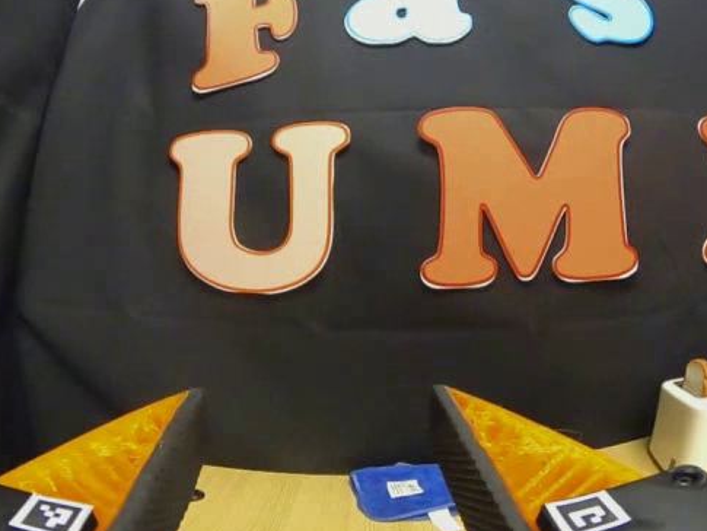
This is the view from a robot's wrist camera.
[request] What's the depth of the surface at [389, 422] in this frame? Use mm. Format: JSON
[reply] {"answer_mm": 708}
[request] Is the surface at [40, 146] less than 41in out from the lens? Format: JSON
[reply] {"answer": true}
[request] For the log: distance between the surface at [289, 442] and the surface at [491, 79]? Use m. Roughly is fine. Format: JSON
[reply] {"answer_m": 0.76}
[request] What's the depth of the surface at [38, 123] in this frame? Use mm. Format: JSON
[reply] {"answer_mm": 759}
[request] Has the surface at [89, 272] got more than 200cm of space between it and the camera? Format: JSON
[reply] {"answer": false}
